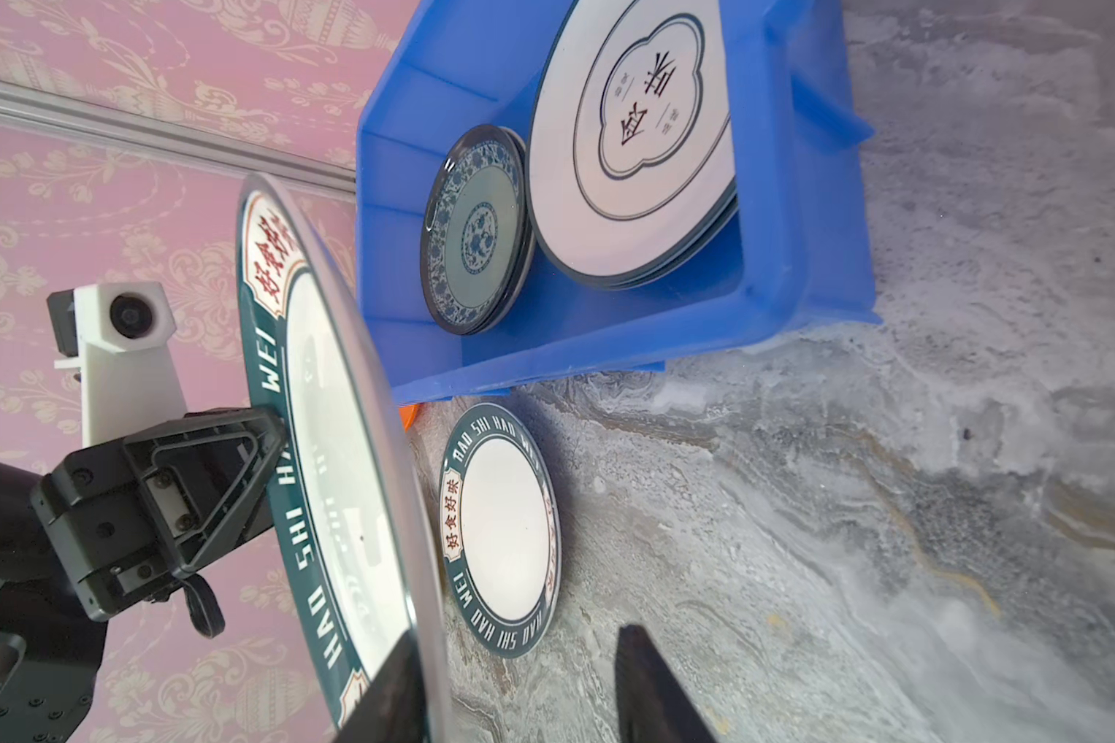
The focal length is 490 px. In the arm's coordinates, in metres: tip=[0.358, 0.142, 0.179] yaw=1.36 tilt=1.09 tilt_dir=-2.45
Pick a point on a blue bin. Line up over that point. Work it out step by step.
Blue bin: pixel (781, 273)
Where the gripper would land: (877, 543)
Error right in the image ≈ 0.020 m (measured in the arm's xy plane; from this camera angle, the point appears left of the landing spot)
Error up in the image ≈ 0.077 m
Image right, in the arm's axes = (cos(yaw), sin(yaw)) = (cos(1.36), sin(1.36)) = (0.209, 0.978)
Image up, in the arm's axes = (-sin(yaw), cos(yaw)) = (-0.978, 0.209)
Move = error right * image right + error up * image up = 0.020 * (0.209, 0.978) + 0.077 * (-0.978, 0.209) = (-0.071, 0.036) m
Goal = tip + move = (0.358, 0.142) + (-0.071, 0.036) = (0.287, 0.178) m
Distance to move = sqrt((-0.071)^2 + 0.036^2) = 0.080 m
Lined up already (within 0.02 m)? 0.080 >= 0.02, so no
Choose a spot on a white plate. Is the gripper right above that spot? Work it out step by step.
White plate: pixel (630, 131)
Where the gripper would land: (877, 543)
Error right in the image ≈ -0.093 m
Error up in the image ≈ 0.195 m
Image right, in the arm's axes = (cos(yaw), sin(yaw)) = (cos(1.36), sin(1.36)) = (0.209, 0.978)
Image up, in the arm's axes = (-sin(yaw), cos(yaw)) = (-0.978, 0.209)
Move = error right * image right + error up * image up = -0.093 * (0.209, 0.978) + 0.195 * (-0.978, 0.209) = (-0.210, -0.050) m
Goal = tip + move = (0.358, 0.142) + (-0.210, -0.050) = (0.148, 0.092) m
Distance to move = sqrt((-0.210)^2 + (-0.050)^2) = 0.216 m
Lined up (within 0.02 m)? 0.216 >= 0.02, so no
